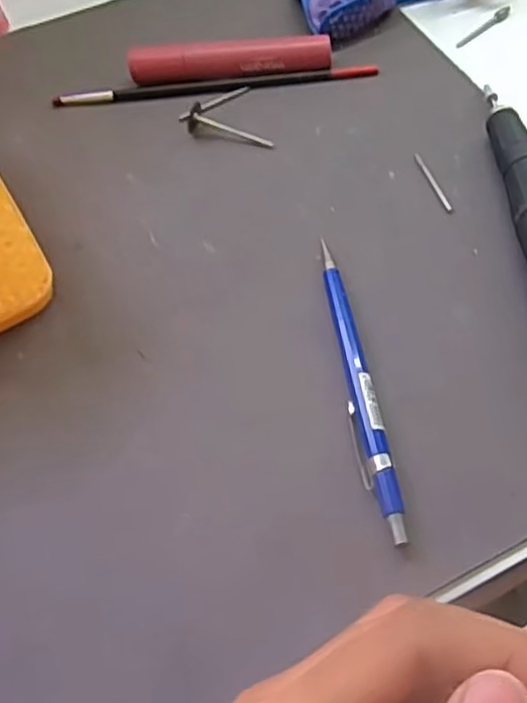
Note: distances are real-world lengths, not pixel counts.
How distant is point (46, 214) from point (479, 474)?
0.760 feet

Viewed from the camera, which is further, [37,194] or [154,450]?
[37,194]

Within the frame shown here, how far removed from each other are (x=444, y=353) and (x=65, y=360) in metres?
0.16

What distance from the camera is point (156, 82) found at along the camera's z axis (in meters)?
0.38

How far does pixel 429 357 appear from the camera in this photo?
27.8cm

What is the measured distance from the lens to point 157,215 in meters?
0.33

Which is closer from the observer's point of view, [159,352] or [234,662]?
[234,662]

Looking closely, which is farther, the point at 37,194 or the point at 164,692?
the point at 37,194

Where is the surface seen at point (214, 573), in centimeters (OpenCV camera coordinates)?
(-1.6, 7.7, 23.8)

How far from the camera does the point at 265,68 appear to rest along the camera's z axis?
0.37m

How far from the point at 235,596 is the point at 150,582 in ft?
0.10

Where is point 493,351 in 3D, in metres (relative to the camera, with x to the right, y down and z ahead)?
(0.095, 0.000, 0.274)

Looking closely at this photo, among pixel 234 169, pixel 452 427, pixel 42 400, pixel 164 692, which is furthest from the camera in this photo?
pixel 234 169

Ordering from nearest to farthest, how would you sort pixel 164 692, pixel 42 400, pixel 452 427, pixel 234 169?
pixel 164 692 < pixel 452 427 < pixel 42 400 < pixel 234 169

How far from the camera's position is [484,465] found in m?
0.25

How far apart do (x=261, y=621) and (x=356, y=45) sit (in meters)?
0.31

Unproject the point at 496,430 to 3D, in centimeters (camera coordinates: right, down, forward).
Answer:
(9.0, 3.1, 25.6)

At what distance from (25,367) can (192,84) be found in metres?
0.18

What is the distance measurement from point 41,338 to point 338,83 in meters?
0.20

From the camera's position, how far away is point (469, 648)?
0.476 ft

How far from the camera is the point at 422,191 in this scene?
323 mm

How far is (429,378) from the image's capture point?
10.74 inches

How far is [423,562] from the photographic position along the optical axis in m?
0.23
